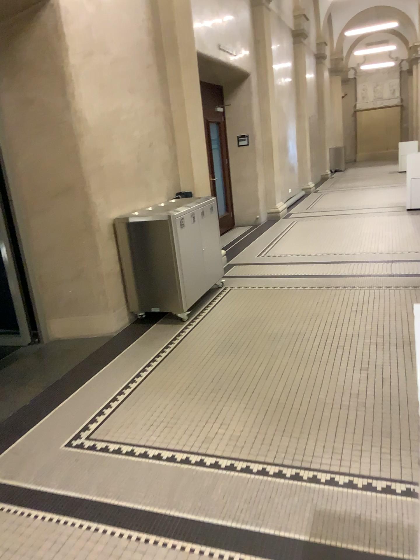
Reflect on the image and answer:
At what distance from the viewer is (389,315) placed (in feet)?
12.7

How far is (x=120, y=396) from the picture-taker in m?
3.06

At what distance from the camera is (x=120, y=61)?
4293mm

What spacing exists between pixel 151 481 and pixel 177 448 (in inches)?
10.6

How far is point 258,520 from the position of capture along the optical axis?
193 centimetres

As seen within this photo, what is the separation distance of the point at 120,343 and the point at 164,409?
1.20 m

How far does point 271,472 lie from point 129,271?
244 centimetres

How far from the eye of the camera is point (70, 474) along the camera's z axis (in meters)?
2.32

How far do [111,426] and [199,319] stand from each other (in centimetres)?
169

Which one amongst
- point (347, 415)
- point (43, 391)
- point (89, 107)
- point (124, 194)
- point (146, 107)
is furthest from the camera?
point (146, 107)

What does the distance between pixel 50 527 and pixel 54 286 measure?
2.41m

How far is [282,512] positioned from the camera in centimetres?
195

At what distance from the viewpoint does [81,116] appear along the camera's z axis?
3742 mm

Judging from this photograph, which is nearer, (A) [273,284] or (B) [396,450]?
(B) [396,450]

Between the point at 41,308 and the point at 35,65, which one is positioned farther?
the point at 41,308

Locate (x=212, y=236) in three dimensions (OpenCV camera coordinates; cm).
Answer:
(3, -39, 479)

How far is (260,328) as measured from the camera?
12.8 ft

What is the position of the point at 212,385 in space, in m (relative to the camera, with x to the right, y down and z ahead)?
(0.02, 0.73, 3.07)

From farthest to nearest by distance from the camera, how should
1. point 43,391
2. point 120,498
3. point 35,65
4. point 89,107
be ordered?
point 89,107 → point 35,65 → point 43,391 → point 120,498

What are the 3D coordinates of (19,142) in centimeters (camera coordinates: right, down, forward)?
(-152, -106, 374)

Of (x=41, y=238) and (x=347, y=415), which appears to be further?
(x=41, y=238)

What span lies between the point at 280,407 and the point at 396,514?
938 millimetres

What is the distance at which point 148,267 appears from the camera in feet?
13.6
